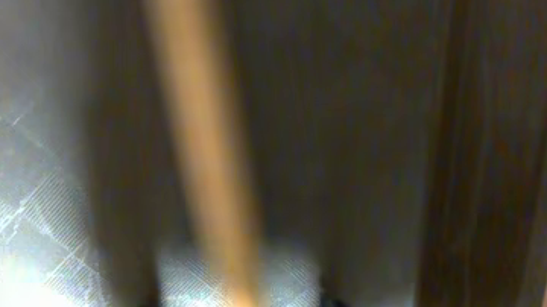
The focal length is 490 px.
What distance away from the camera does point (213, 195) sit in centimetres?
9.0

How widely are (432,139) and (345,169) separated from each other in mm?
16

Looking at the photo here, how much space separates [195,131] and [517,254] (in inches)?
2.57

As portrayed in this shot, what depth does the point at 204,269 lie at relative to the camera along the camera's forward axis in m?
0.094

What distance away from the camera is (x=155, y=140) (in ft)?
0.282

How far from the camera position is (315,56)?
3.34 inches

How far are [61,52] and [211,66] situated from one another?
2.5 centimetres

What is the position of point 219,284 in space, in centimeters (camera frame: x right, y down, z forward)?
(-1.1, 2.6, 9.5)

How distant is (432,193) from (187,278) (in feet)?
0.160

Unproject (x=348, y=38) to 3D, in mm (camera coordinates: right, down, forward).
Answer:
(12, -19, 85)

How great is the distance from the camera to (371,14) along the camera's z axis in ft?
0.275

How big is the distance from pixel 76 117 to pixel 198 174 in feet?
0.077

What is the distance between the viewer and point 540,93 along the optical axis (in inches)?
3.51

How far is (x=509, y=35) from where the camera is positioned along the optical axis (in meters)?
0.086

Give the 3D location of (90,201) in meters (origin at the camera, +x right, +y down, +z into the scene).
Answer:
(-0.034, 0.009, 0.088)

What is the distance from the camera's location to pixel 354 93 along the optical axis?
8.7 cm

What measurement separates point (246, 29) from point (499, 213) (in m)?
0.057

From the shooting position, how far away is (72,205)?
0.288ft
